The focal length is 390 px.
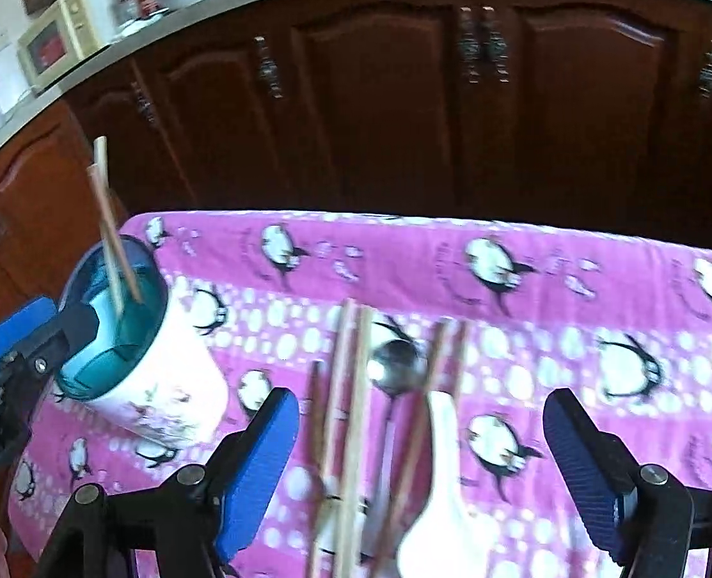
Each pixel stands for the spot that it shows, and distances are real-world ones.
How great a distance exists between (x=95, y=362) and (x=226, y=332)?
0.454 ft

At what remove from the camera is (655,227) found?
2.221 feet

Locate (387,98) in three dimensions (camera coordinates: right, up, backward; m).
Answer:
(0.052, 0.364, -0.694)

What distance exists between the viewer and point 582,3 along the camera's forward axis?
0.428 meters

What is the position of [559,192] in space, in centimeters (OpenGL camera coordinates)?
(41.2, 20.3, -71.6)

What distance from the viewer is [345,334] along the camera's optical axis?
326mm

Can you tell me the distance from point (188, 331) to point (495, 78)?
2.054ft

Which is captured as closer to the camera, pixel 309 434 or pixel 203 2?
pixel 309 434

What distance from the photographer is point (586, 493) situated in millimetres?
72

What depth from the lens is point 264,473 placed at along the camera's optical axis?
0.092m

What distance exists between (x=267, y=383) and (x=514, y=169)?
25.21 inches

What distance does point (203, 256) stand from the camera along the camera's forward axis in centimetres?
40.4

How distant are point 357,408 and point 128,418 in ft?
0.556

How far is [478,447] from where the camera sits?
9.57 inches

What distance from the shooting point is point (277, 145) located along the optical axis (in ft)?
2.803

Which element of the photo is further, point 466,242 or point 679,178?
point 679,178

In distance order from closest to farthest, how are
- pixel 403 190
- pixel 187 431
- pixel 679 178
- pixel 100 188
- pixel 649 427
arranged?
pixel 649 427 → pixel 100 188 → pixel 187 431 → pixel 679 178 → pixel 403 190

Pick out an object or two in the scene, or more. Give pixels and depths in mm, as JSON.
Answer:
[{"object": "teal-rimmed white cup", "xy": [146, 369], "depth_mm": 224}, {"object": "loose wooden chopsticks", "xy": [350, 440], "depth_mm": 264}]
